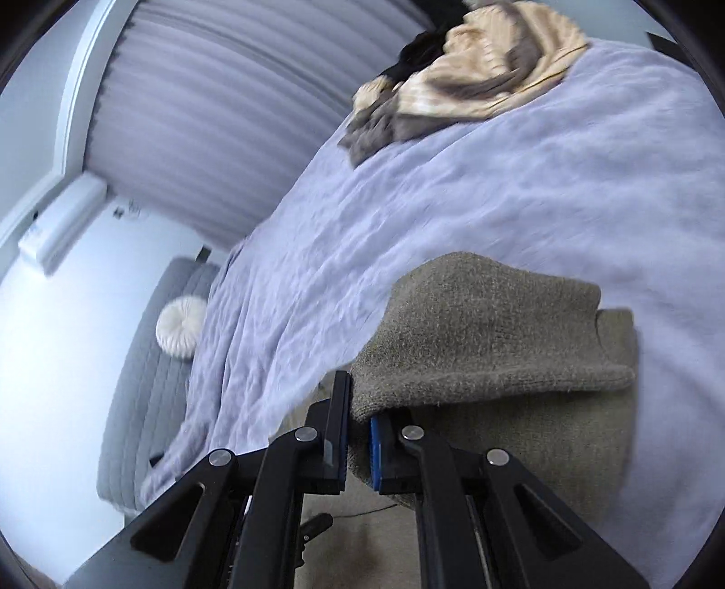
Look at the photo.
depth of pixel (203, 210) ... 189.2 centimeters
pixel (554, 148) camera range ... 21.5 centimeters
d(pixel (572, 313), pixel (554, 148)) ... 23.6 centimeters
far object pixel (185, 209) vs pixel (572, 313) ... Pixel (185, 209)
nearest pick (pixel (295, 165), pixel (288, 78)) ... Pixel (288, 78)
